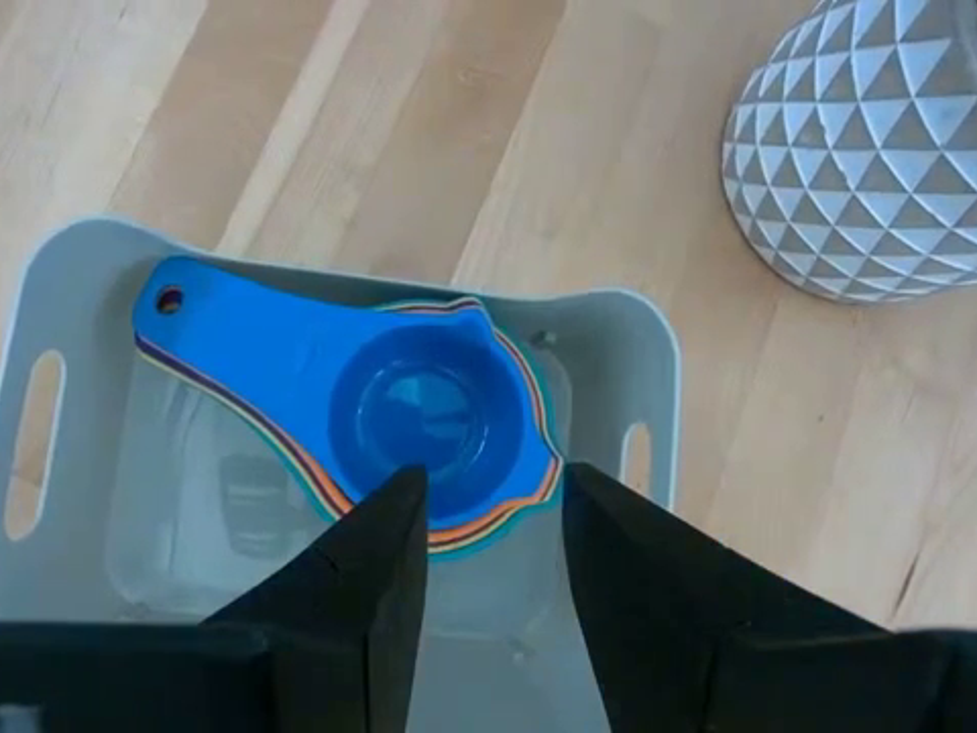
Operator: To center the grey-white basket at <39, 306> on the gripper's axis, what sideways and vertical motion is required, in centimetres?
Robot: left by 12.3 cm and up by 0.9 cm
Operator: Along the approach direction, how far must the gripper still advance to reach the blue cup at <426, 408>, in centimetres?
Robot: 10.0 cm
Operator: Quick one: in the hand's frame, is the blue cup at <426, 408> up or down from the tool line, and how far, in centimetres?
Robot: down by 2.8 cm
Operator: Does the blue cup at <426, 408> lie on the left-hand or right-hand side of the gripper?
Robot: left
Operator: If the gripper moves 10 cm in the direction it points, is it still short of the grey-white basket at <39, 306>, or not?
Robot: no
